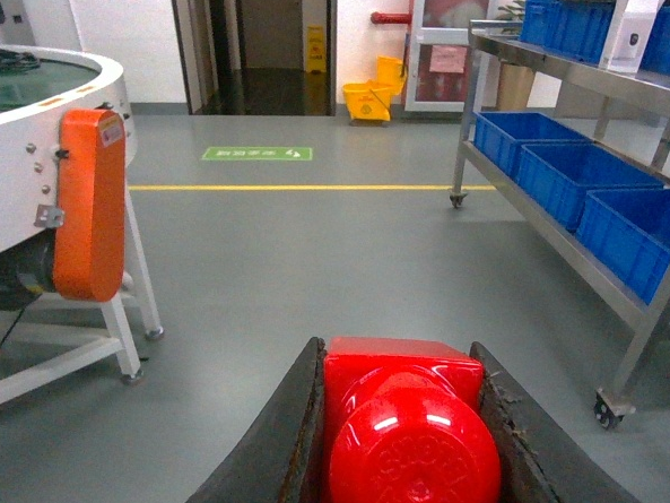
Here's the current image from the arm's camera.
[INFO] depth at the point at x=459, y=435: 0.07 metres.
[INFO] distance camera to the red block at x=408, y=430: 0.07 metres.
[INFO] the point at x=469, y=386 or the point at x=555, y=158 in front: The point at x=469, y=386.
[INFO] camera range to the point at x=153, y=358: 1.53 metres.
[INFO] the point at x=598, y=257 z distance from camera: 1.36 metres.
